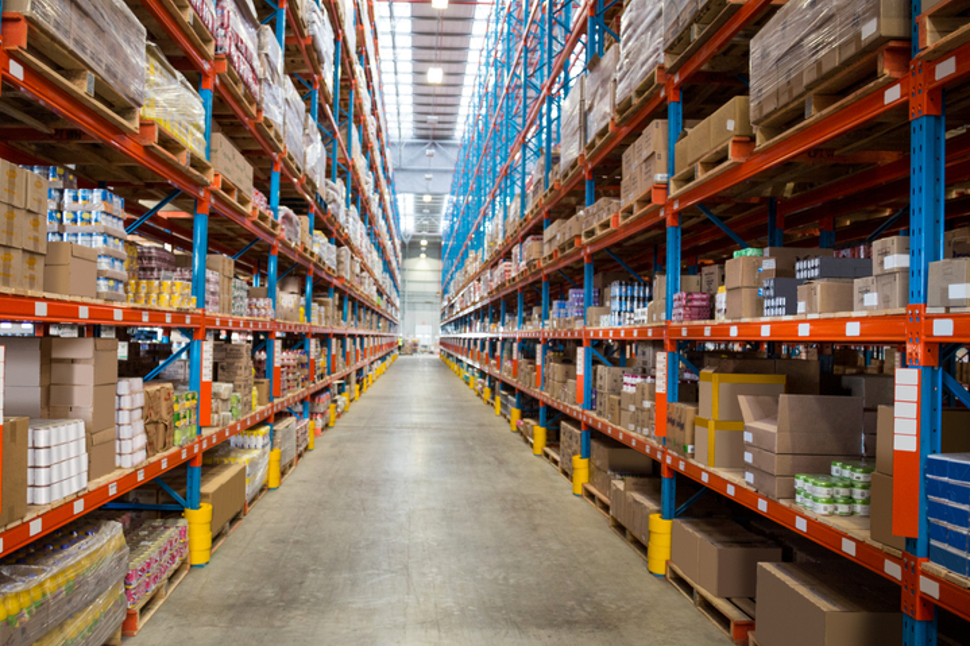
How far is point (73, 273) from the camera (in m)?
3.361
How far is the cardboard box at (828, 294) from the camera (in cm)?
318.0
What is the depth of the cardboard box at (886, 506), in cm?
275.2
